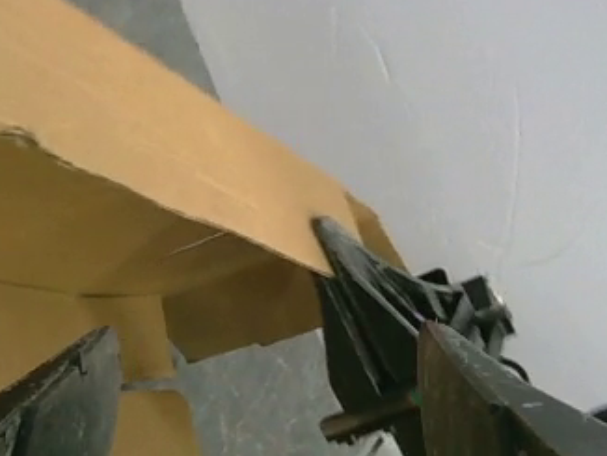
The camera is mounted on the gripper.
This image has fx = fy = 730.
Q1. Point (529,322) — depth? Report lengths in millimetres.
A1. 722 millimetres

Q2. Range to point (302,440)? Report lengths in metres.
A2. 0.647 metres

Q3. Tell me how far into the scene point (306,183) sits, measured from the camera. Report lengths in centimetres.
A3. 32.6 centimetres

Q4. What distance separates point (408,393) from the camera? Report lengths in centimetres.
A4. 30.8 centimetres

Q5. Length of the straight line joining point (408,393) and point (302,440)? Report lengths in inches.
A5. 14.3 inches

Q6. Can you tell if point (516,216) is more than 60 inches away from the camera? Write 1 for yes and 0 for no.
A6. 0

